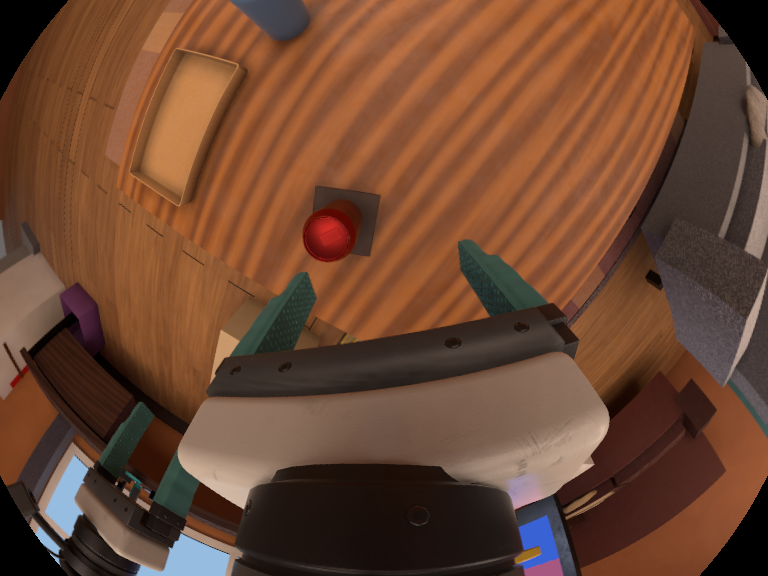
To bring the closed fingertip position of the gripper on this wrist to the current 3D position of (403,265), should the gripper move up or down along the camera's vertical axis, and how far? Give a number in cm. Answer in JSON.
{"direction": "up", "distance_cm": 2.4}

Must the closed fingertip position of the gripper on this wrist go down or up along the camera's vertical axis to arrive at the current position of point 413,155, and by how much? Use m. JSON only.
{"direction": "up", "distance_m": 0.182}

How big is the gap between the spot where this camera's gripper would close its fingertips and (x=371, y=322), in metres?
0.30

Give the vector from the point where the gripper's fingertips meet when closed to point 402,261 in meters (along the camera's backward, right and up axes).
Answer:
(-0.233, 0.030, 0.031)

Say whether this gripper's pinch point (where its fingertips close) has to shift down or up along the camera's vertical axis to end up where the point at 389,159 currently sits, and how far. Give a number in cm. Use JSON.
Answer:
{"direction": "up", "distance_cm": 17.6}

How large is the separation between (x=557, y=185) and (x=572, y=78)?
21.5 centimetres

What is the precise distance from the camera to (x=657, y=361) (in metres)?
1.29

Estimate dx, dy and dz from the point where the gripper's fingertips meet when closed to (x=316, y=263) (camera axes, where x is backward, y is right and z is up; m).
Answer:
(-0.236, -0.113, 0.029)

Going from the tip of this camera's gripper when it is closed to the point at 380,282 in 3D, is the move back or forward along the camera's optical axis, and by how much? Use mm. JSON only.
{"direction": "forward", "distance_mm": 251}

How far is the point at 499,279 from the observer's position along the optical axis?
0.372 ft

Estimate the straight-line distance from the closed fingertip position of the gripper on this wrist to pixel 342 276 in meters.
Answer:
0.26

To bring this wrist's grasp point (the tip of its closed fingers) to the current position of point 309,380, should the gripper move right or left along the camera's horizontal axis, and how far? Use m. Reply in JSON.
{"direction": "left", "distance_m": 0.020}

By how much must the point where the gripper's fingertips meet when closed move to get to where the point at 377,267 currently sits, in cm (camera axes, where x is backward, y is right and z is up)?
(-23.8, -1.1, 2.1)

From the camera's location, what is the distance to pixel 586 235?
387 millimetres

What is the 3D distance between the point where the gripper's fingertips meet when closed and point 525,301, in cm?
11.0

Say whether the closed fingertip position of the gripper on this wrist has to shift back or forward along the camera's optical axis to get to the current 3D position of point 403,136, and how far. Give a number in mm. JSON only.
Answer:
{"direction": "forward", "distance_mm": 145}

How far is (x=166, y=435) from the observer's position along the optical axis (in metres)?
1.37

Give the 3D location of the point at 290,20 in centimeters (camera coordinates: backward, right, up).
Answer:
(-19.9, -12.9, 36.9)

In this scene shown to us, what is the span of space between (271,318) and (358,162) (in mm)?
299

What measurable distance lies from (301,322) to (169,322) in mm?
1481
